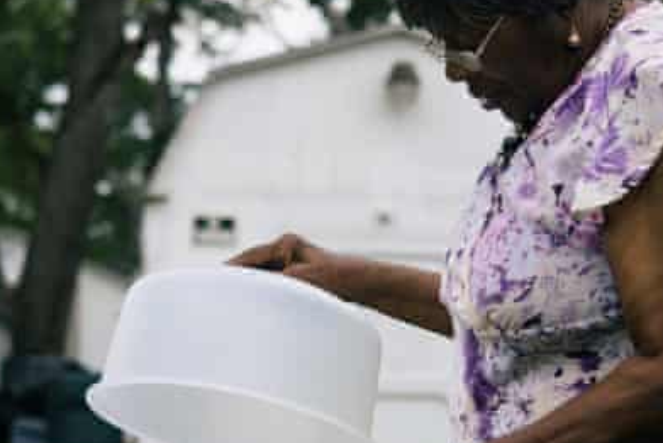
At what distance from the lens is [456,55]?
2.25 metres

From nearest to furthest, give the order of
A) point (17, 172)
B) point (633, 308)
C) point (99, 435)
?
1. point (633, 308)
2. point (99, 435)
3. point (17, 172)

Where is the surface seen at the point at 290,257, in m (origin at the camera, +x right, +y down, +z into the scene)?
(-0.07, 0.06, 2.95)

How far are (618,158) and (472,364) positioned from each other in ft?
1.28

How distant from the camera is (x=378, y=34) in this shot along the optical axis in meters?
14.7

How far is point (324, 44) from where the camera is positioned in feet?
47.6

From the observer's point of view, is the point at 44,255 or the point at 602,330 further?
the point at 44,255

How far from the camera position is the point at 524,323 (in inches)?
85.0

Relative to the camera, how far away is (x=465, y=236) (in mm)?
2308

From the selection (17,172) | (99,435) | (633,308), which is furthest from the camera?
(17,172)

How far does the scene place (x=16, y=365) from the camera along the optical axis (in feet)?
51.6

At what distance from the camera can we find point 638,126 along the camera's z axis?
6.71 feet

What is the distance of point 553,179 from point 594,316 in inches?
6.7

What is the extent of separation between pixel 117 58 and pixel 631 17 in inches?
629

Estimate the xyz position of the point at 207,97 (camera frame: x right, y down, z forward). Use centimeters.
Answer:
(-101, -101, 1464)

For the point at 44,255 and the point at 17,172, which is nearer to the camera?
the point at 44,255

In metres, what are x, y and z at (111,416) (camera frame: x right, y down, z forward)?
(-0.33, 0.29, 2.67)

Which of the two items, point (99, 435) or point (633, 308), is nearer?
point (633, 308)

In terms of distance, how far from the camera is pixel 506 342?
2.20m

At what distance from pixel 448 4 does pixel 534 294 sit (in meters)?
0.36

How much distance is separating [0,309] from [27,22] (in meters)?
15.3

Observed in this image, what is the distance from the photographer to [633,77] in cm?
207

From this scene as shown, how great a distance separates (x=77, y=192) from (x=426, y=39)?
15.6 meters
